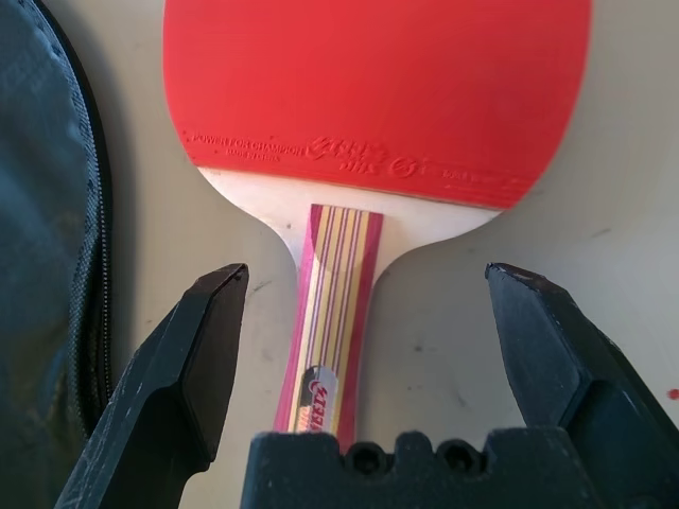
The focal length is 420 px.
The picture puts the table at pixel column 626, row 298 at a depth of 156 millimeters.
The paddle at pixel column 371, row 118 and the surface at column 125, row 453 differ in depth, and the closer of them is the surface at column 125, row 453.
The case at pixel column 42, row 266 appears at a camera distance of 163 millimeters.
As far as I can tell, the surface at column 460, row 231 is 146 millimeters from the camera.
